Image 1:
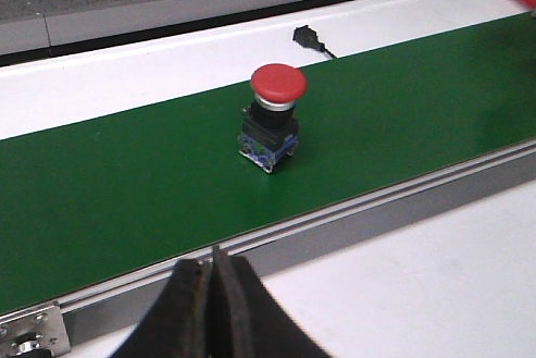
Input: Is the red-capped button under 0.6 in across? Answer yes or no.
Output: no
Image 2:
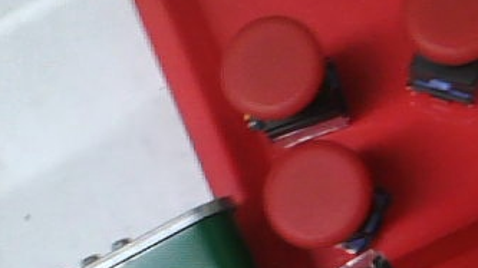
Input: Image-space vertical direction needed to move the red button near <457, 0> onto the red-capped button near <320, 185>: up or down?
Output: down
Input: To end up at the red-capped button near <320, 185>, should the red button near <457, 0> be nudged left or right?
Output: left
